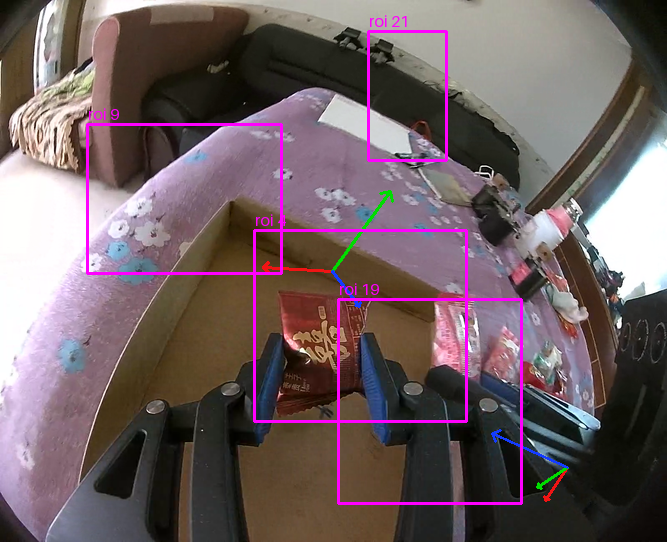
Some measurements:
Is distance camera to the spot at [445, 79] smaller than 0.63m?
Nope.
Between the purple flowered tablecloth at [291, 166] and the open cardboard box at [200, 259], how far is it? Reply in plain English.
Looks like 0.165m.
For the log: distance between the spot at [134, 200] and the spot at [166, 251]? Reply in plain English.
About 0.065m.
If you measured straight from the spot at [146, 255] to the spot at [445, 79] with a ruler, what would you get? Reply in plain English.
I get 1.687m.
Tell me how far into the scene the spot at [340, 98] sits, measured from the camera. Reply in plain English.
0.466m or so.
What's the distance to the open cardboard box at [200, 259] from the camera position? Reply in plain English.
Close to 0.144m.
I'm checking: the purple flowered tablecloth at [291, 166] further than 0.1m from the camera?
Yep.
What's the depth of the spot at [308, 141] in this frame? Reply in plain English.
It's 0.310m away.
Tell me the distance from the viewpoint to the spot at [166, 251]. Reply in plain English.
Somewhere near 0.153m.
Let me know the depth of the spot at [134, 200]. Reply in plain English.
Its depth is about 0.164m.
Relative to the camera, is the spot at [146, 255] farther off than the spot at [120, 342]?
Yep.
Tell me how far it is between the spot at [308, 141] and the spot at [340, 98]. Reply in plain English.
They're about 0.266m apart.
